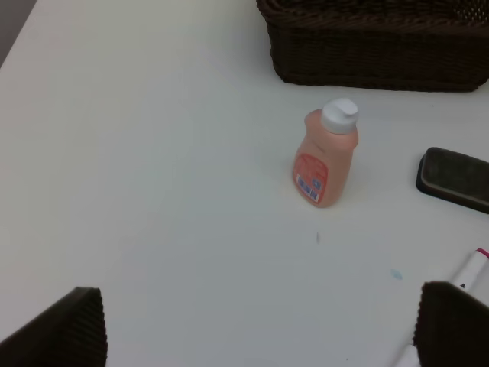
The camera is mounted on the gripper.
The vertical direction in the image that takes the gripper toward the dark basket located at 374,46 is up.
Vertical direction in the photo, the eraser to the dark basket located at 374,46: up.
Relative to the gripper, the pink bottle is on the right.
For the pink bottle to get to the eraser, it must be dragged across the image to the right.
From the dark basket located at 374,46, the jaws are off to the left as seen in the photo.
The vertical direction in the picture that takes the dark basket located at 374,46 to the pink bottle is down.
